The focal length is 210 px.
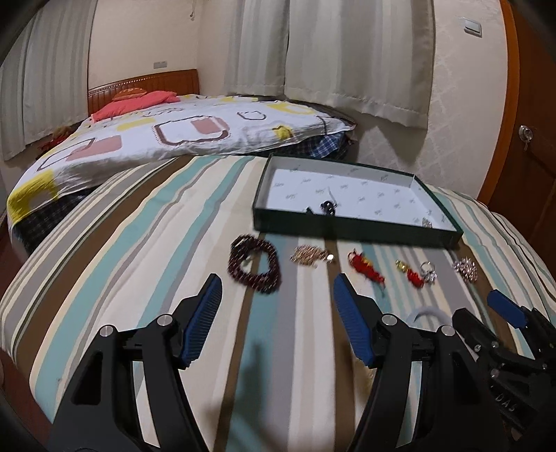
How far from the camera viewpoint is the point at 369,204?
0.34 m

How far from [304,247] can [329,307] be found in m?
0.08

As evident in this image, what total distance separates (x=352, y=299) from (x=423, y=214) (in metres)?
0.35

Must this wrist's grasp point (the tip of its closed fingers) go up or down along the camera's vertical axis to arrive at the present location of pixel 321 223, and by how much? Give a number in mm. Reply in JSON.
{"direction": "up", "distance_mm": 36}

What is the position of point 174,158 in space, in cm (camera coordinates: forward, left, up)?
(51.1, 27.8, 17.9)

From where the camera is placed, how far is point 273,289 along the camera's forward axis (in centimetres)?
20.1

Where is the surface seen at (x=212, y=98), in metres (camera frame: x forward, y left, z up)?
(1.487, 0.538, 1.034)

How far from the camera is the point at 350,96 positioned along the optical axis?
0.85m

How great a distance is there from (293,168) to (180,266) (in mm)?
303

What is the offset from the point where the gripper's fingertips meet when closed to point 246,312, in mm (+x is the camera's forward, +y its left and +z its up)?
(47, 28, -43)

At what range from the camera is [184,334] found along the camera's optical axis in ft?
0.21

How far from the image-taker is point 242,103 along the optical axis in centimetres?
107.3

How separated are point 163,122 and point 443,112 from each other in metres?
1.13

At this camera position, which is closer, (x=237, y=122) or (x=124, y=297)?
(x=124, y=297)

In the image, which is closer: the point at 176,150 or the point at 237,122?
the point at 176,150

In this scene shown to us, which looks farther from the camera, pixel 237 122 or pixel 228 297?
pixel 237 122

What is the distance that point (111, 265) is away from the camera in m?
0.20

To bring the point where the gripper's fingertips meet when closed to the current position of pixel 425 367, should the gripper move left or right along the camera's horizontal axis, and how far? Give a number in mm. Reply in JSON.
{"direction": "right", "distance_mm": 56}

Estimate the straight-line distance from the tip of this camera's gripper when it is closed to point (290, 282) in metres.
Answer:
0.08

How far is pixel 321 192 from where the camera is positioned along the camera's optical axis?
0.36 metres

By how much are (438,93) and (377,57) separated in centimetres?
31.6

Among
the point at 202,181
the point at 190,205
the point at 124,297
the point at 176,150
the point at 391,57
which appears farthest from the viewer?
the point at 391,57

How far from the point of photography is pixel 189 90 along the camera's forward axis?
2.07m

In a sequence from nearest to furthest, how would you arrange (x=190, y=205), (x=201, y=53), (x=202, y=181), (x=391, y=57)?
(x=190, y=205) → (x=202, y=181) → (x=391, y=57) → (x=201, y=53)

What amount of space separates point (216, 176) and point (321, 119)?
0.70 metres

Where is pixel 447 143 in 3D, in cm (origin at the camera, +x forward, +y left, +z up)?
(66.2, -73.2, 35.0)

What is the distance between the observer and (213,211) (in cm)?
29.8
